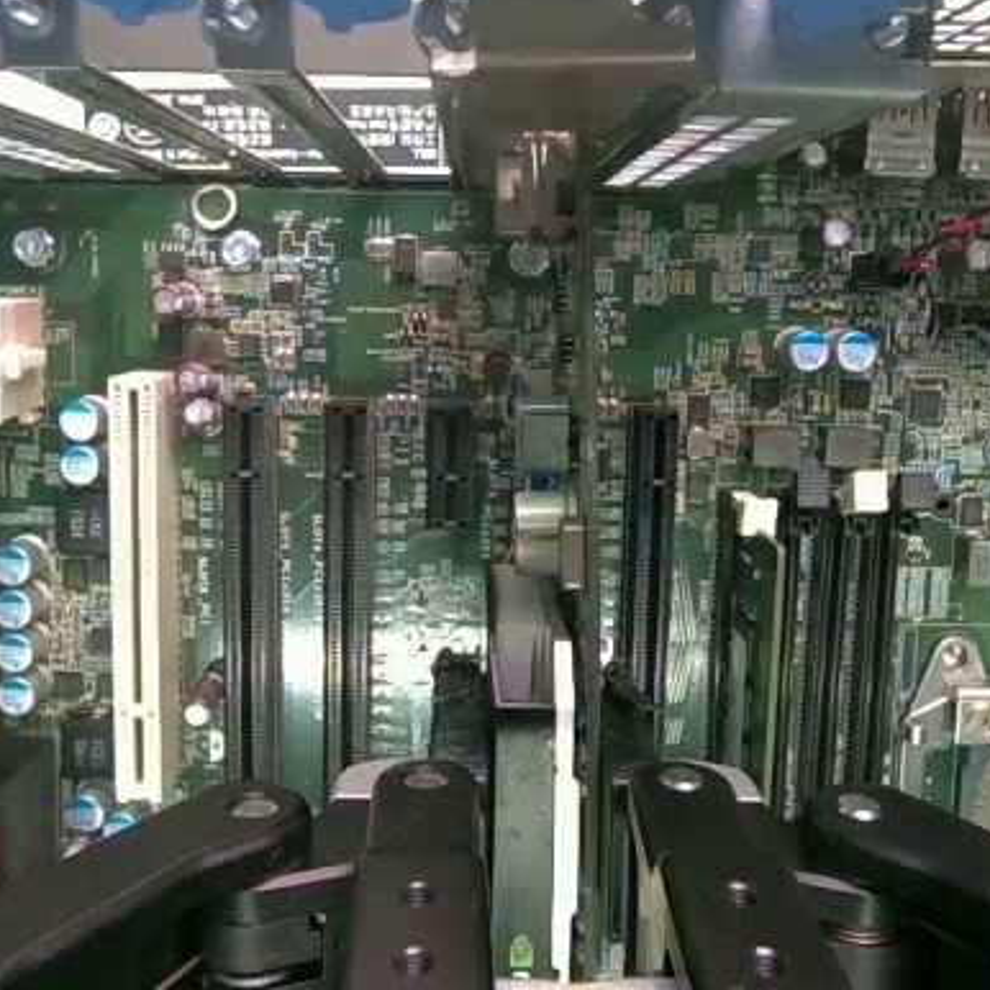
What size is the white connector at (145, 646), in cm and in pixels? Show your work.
True size ≈ 8.7 cm
Endpoints: (140, 372), (149, 801)
Size in the image = √((149 - 140)² + (801 - 372)²) = 429 px
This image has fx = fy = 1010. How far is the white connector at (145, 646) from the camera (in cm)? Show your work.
Distance from the camera = focal length · true size / size in the image = 1010 · 8.7 / 429 = 20.5 cm
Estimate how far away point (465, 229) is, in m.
0.205
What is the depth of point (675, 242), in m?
0.206
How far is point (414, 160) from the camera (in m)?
0.176
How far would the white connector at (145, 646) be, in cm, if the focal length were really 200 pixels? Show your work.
Distance from the camera = focal length · true size / size in the image = 200 · 8.7 / 429 = 4.1 cm
